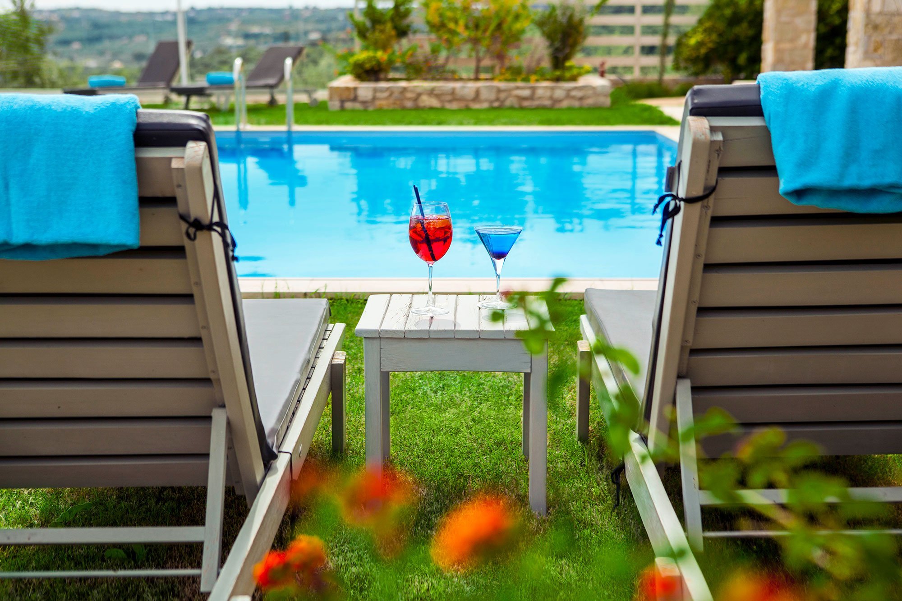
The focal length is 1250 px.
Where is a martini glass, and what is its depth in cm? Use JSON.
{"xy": [498, 255], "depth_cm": 222.8}
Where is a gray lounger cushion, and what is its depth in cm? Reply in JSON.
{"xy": [282, 353], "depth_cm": 234.2}
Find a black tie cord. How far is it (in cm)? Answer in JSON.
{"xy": [675, 207], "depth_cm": 190.9}
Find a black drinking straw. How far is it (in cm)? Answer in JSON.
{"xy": [424, 224], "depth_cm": 221.5}
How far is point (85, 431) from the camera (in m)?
1.987
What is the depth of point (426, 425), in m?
2.664
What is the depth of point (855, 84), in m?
1.805
